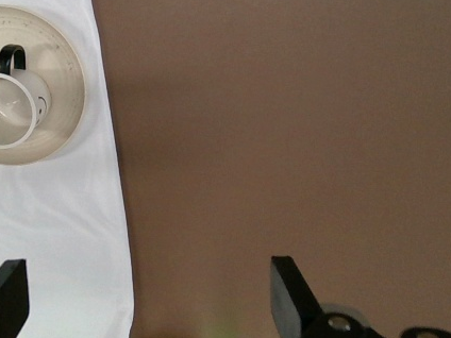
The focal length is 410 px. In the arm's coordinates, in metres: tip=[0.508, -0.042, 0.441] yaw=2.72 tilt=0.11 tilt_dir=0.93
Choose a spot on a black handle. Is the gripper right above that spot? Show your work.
Black handle: pixel (10, 52)
Spot straight below the gripper: (173, 89)
Error right in the picture ≈ -0.205 m
Error up in the picture ≈ 0.061 m
Picture right, in the arm's axes = (cos(yaw), sin(yaw)) = (cos(2.72), sin(2.72)) = (-0.912, 0.409)
Picture up, in the arm's axes = (-sin(yaw), cos(yaw)) = (-0.409, -0.912)
Move = error right × picture right + error up × picture up = -0.205 × (-0.912, 0.409) + 0.061 × (-0.409, -0.912) = (0.162, -0.139) m
Goal = tip + move = (0.508, -0.042) + (0.162, -0.139) = (0.670, -0.181) m
Length of the move = √(0.162² + (-0.139)²) = 0.213 m
Lined up (within 0.02 m)? 0.213 ≥ 0.02, so no
